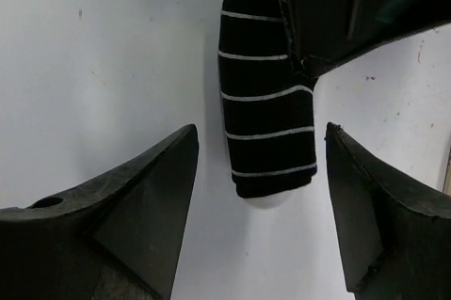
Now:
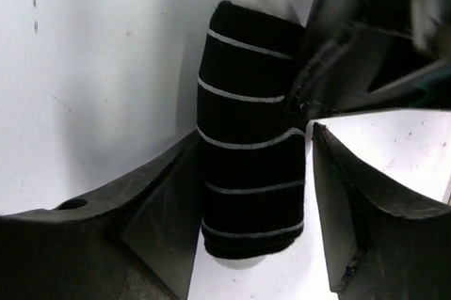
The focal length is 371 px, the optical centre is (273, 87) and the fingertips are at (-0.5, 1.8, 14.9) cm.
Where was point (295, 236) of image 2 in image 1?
[309, 174]
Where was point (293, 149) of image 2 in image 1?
[301, 98]
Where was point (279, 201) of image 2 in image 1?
[292, 144]
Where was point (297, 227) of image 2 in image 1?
[311, 166]
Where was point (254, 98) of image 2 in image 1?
[262, 57]
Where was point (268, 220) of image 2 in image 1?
[284, 160]
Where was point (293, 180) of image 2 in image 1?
[303, 125]
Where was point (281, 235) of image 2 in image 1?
[297, 172]
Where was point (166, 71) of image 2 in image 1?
[184, 52]
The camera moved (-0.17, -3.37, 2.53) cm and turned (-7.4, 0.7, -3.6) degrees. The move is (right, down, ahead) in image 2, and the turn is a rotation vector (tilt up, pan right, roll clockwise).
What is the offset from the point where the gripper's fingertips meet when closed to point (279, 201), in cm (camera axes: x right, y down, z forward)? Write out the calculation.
Same point in image 1: (292, 144)
Lens distortion: small
Without the rotation = (292, 144) rotated by (7.4, -0.7, 3.6) degrees = (285, 97)
Shift in y = 97 - 201 = -104 px
Pixels from centre = 97 - 87 = 10 px
Depth = (focal length * move down - pixels from centre * move ahead) / shift = (371 * (-3.37) - 10 * 2.53) / (-104) = (-1250.27 - 25.3) / (-104) = -1275.57 / (-104) = 12.3 cm
Right of the camera = (x - centre x) * depth / focal length = (279 - 273) * 12.3 / 371 = 0.2 cm
Down from the camera = (y - centre y) * depth / focal length = (201 - 87) * 12.3 / 371 = 3.8 cm
Offset = (right, down, depth) - fingertips = (0.2, 3.8, 12.3) - (-0.5, 1.8, 14.9) = (0.7, 2.0, -2.6) cm
Would the fingertips close on that exact spot? maybe
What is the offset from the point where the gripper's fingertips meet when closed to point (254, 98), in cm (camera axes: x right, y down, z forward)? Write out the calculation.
Same point in image 1: (262, 57)
Lens distortion: small
Without the rotation = (262, 57) rotated by (7.4, -0.7, 3.6) degrees = (261, 7)
Shift in y = 7 - 98 = -91 px
Pixels from centre = 7 - 87 = -80 px
Depth = (focal length * move down - pixels from centre * move ahead) / shift = (371 * (-3.37) - (-80) * 2.53) / (-91) = (-1250.27 - (-202.4)) / (-91) = -1047.87 / (-91) = 11.5 cm
Right of the camera = (x - centre x) * depth / focal length = (254 - 273) * 11.5 / 371 = -0.6 cm
Down from the camera = (y - centre y) * depth / focal length = (98 - 87) * 11.5 / 371 = 0.3 cm
Offset = (right, down, depth) - fingertips = (-0.6, 0.3, 11.5) - (-0.5, 1.8, 14.9) = (-0.1, -1.5, -3.4) cm
Would the fingertips close on that exact spot? no
